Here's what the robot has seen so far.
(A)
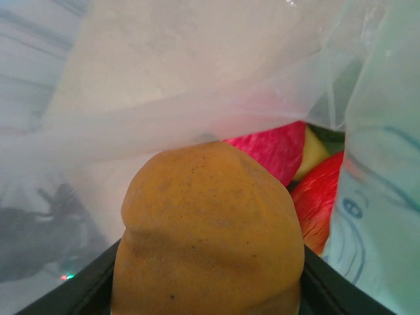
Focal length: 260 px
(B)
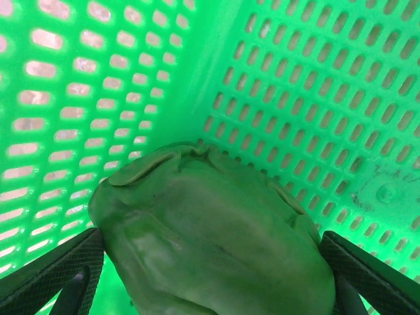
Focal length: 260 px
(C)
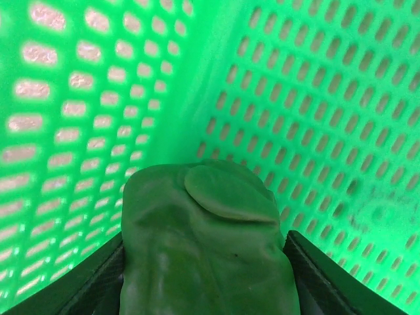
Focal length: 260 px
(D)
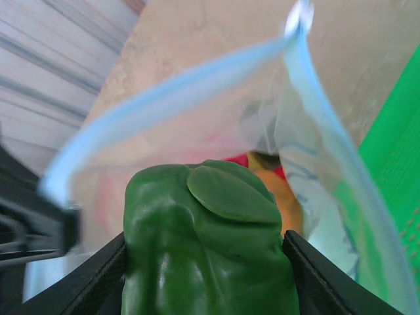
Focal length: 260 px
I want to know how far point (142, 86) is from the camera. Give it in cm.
Approximately 49.8 cm.

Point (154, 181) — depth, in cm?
8.6 cm or so.

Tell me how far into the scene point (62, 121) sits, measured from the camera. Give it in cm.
Approximately 61.1 cm.

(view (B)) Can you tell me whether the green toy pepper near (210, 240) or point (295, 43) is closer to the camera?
Going with the green toy pepper near (210, 240).

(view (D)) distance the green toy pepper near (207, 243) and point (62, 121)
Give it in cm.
Around 64.4 cm, point to point.

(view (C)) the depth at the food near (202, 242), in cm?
It's 7.9 cm away.

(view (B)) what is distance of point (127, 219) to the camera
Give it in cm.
The camera is 9.9 cm from point (127, 219).

